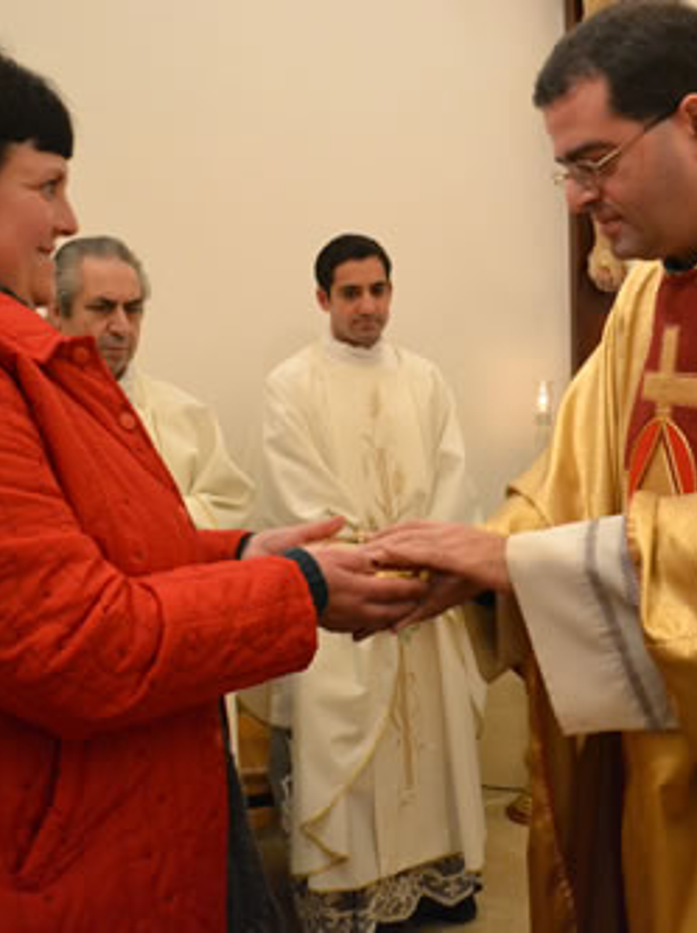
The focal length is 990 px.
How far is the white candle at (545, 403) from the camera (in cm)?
384.5
